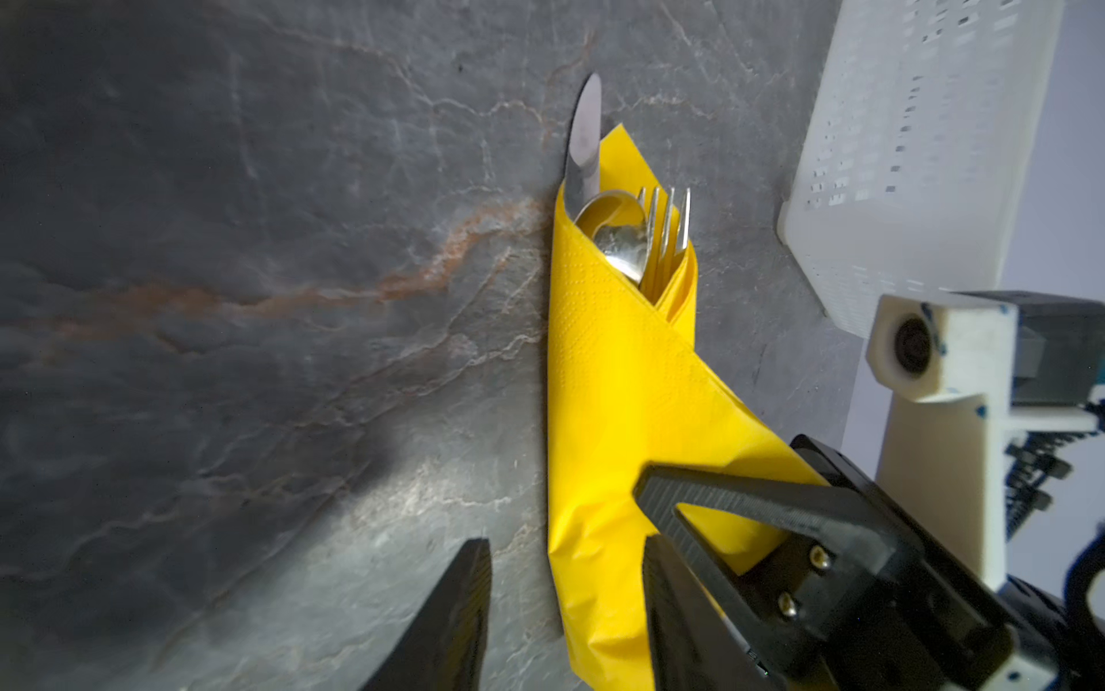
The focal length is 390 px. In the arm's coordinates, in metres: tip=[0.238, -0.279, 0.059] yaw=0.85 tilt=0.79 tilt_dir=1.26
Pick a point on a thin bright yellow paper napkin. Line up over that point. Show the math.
Thin bright yellow paper napkin: pixel (602, 369)
Where the gripper would land: (460, 488)
Gap right in the picture ≈ 0.045 m
Gap up in the picture ≈ 0.033 m
Picture right, in the arm's axes = (cos(yaw), sin(yaw)) = (cos(0.85), sin(0.85)) = (0.660, 0.751)
Picture up, in the arm's axes = (-sin(yaw), cos(yaw)) = (-0.751, 0.660)
Move = gap right · picture right + gap up · picture up = 0.045 · (0.660, 0.751) + 0.033 · (-0.751, 0.660) = (0.005, 0.056) m
Goal = tip + move = (0.238, -0.279) + (0.005, 0.056) = (0.243, -0.223) m
Length of the move = √(0.005² + 0.056²) = 0.056 m
Lined up before moving (within 0.02 m)? 0.056 ≥ 0.02, so no
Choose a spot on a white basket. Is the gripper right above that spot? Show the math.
White basket: pixel (896, 151)
Where the gripper would land: (460, 488)
Gap right in the picture ≈ 0.230 m
Gap up in the picture ≈ 0.123 m
Picture right, in the arm's axes = (cos(yaw), sin(yaw)) = (cos(0.85), sin(0.85)) = (0.660, 0.751)
Picture up, in the arm's axes = (-sin(yaw), cos(yaw)) = (-0.751, 0.660)
Move = gap right · picture right + gap up · picture up = 0.230 · (0.660, 0.751) + 0.123 · (-0.751, 0.660) = (0.059, 0.254) m
Goal = tip + move = (0.238, -0.279) + (0.059, 0.254) = (0.297, -0.025) m
Length of the move = √(0.059² + 0.254²) = 0.261 m
Lined up (within 0.02 m)? 0.261 ≥ 0.02, so no
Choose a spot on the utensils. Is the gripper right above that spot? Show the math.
Utensils: pixel (625, 246)
Where the gripper would land: (460, 488)
Gap right in the picture ≈ 0.063 m
Gap up in the picture ≈ 0.072 m
Picture right, in the arm's axes = (cos(yaw), sin(yaw)) = (cos(0.85), sin(0.85)) = (0.660, 0.751)
Picture up, in the arm's axes = (-sin(yaw), cos(yaw)) = (-0.751, 0.660)
Move = gap right · picture right + gap up · picture up = 0.063 · (0.660, 0.751) + 0.072 · (-0.751, 0.660) = (-0.012, 0.095) m
Goal = tip + move = (0.238, -0.279) + (-0.012, 0.095) = (0.226, -0.184) m
Length of the move = √((-0.012)² + 0.095²) = 0.096 m
Lined up (within 0.02 m)? 0.096 ≥ 0.02, so no
